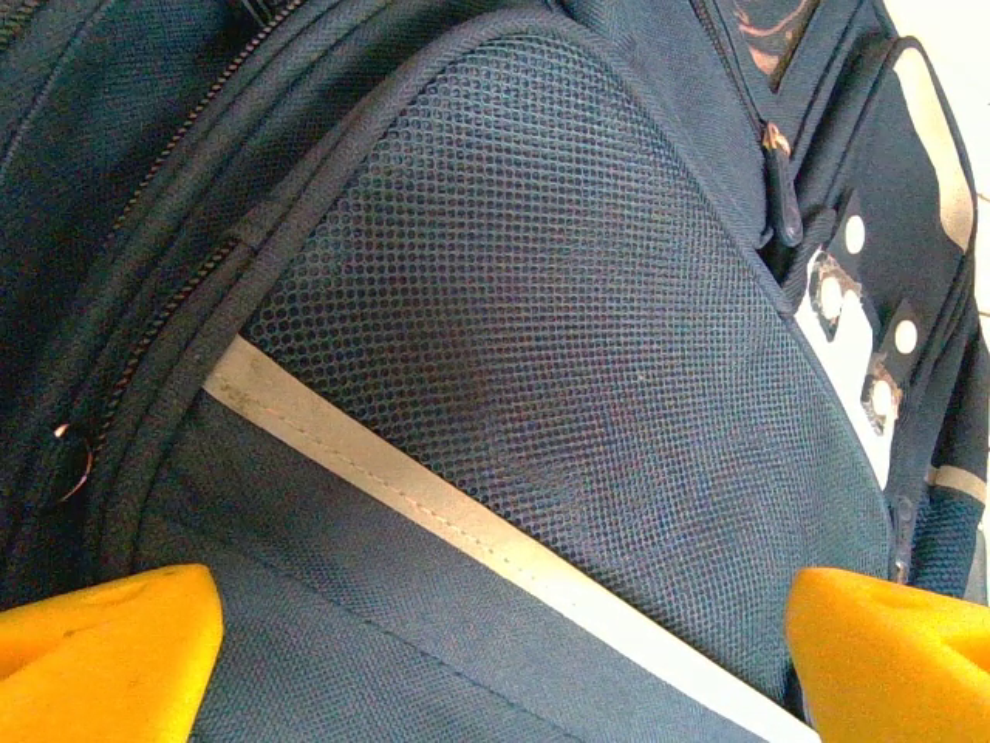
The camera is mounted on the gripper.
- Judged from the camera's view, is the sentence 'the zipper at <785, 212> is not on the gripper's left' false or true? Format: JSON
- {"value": "true"}
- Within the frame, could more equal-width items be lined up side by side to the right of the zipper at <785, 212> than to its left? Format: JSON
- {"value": "no"}
